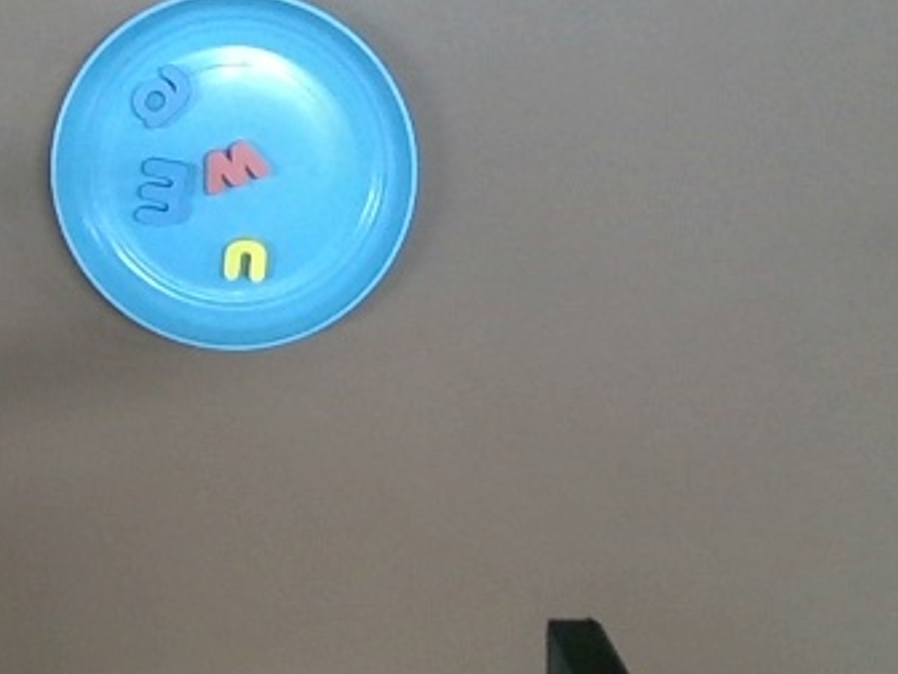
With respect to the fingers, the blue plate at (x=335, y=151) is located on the right.
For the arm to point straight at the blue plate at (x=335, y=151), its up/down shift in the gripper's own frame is 7.2 cm up.
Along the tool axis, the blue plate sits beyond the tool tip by 42.6 cm.
